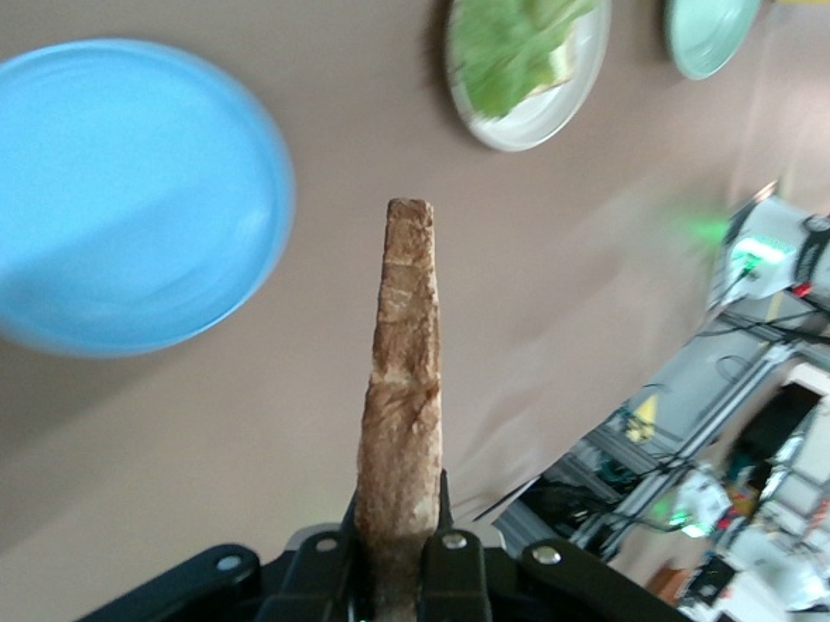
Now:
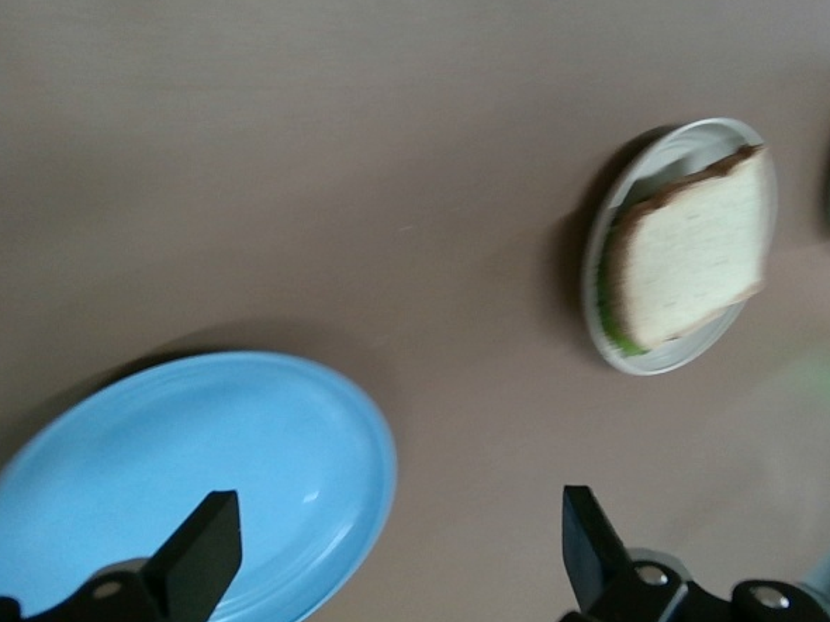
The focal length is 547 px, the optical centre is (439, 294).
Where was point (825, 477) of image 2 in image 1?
[663, 292]
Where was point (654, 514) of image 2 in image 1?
[520, 297]
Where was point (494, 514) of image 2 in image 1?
[380, 269]
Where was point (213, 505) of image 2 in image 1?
on the gripper
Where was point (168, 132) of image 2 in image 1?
out of view
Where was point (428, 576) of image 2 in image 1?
[325, 318]
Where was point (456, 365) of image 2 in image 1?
[340, 114]
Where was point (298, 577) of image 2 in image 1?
[209, 288]
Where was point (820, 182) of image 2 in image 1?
[655, 3]
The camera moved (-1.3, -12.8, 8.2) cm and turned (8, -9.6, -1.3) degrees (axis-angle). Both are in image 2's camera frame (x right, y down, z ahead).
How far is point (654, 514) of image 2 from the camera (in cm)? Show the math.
In image 1: (520, 297)
Lens distortion: small
Without the rotation = (520, 297) rotated by (-8, 9.6, 1.3) degrees = (618, 379)
Disparity in y = 379 - 514 = -135 px
Pixels from centre = 379 - 294 = 85 px
Depth = (focal length * move down - pixels from centre * move ahead) / disparity = (547 * (-12.8) - 85 * 8.2) / (-135) = (-7001.6 - 697) / (-135) = -7698.6 / (-135) = 57.0 cm
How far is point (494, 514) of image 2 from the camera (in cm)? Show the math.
In image 1: (380, 269)
Lens distortion: small
Without the rotation = (380, 269) rotated by (-8, 9.6, 1.3) degrees = (472, 345)
Disparity in y = 345 - 514 = -169 px
Pixels from centre = 345 - 294 = 51 px
Depth = (focal length * move down - pixels from centre * move ahead) / disparity = (547 * (-12.8) - 51 * 8.2) / (-169) = (-7001.6 - 418.2) / (-169) = -7419.8 / (-169) = 43.9 cm
